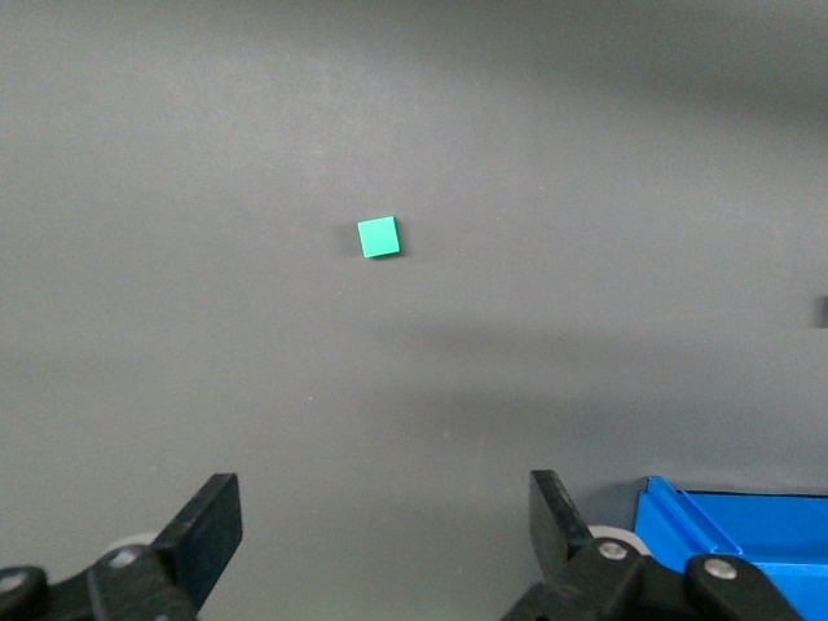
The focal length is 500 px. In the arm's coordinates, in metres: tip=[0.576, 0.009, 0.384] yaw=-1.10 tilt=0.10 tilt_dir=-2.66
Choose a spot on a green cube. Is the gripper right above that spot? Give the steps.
Green cube: at (378, 233)
Spot straight below the gripper: (407, 307)
Offset right in the picture ≈ -0.027 m
Offset up in the picture ≈ 0.081 m
Picture right, in the arm's axes = (cos(yaw), sin(yaw)) = (cos(-1.10), sin(-1.10)) = (0.454, -0.891)
Picture up, in the arm's axes = (-sin(yaw), cos(yaw)) = (0.891, 0.454)
Move = offset right · picture right + offset up · picture up = -0.027 · (0.454, -0.891) + 0.081 · (0.891, 0.454) = (0.060, 0.061) m
New position = tip + move = (0.576, 0.009) + (0.060, 0.061) = (0.636, 0.070) m
Length of the move = √(0.060² + 0.061²) = 0.086 m
Lined up (within 0.02 m)? 0.086 ≥ 0.02, so no
